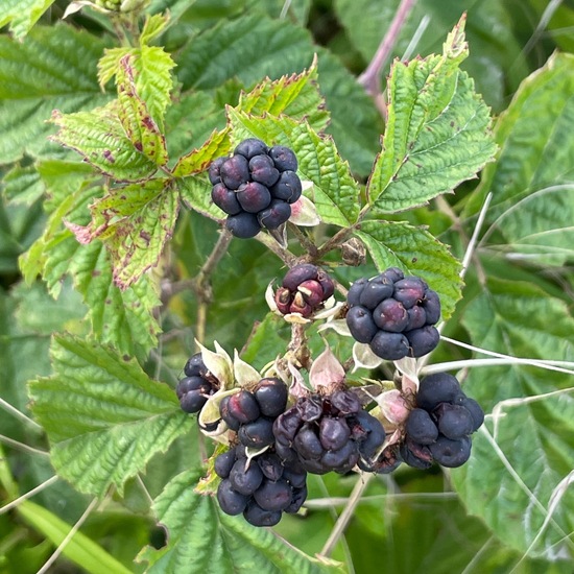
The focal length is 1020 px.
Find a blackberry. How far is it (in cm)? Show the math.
Location: (255, 187)
Edge pixels: (236, 236), (273, 146)
Size in the image = sqrt((273 - 236)^2 + (236 - 146)^2) = 97 px
Actual size ≈ 1.6 cm
Depth = focal length * actual size / size in the image = 1020 * 1.6 / 97 = 16.8 cm
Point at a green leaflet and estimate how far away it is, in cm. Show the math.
Location: (429, 132)
Edge pixels: (404, 209), (462, 21)
Size in the image = sqrt((462 - 404)^2 + (209 - 21)^2) = 197 px
Actual size ≈ 3.9 cm
Depth = focal length * actual size / size in the image = 1020 * 3.9 / 197 = 20.2 cm
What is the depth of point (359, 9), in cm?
28.9
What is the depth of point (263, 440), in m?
0.17
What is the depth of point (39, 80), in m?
0.24
